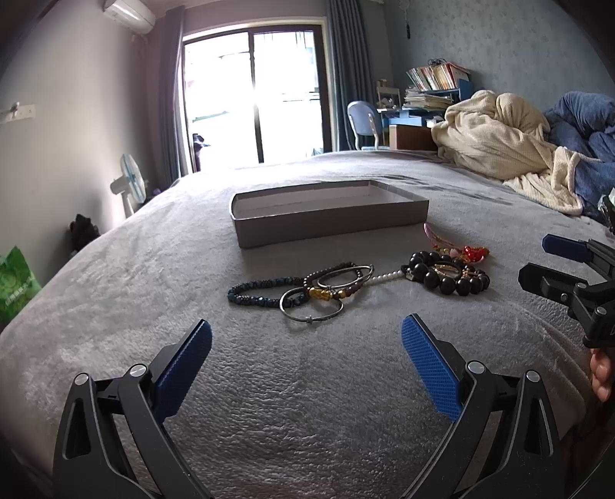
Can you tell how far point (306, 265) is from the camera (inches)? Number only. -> 9.5
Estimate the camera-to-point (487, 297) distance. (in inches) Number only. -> 6.2
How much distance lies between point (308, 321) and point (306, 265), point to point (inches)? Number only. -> 3.7
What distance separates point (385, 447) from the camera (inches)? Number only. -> 2.9
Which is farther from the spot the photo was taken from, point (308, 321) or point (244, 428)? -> point (308, 321)
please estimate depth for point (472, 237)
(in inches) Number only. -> 11.1
